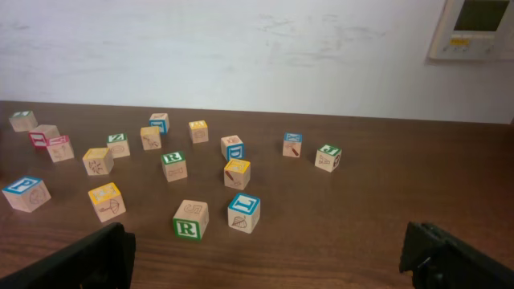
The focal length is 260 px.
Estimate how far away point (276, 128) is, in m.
0.56
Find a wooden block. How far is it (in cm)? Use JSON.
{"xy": [27, 195], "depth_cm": 32.2}
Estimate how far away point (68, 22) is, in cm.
55.1
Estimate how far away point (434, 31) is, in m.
0.52
